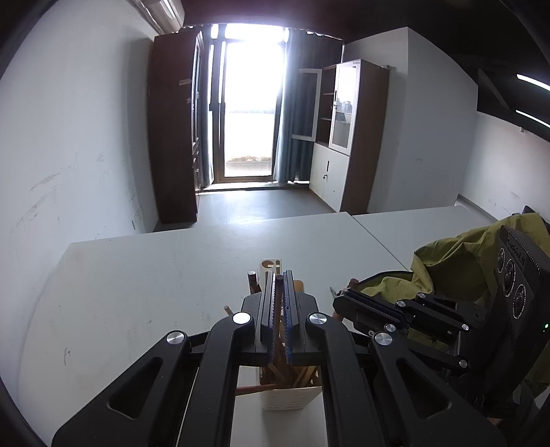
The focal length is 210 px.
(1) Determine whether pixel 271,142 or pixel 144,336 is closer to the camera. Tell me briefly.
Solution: Should be pixel 144,336.
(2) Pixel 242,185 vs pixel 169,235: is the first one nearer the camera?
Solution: No.
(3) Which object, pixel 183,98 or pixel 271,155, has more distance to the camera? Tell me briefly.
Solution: Looks like pixel 271,155.
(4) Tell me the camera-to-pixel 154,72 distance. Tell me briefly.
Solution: About 1.27 m from the camera.
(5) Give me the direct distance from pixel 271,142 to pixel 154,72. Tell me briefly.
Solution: Approximately 2.09 m.
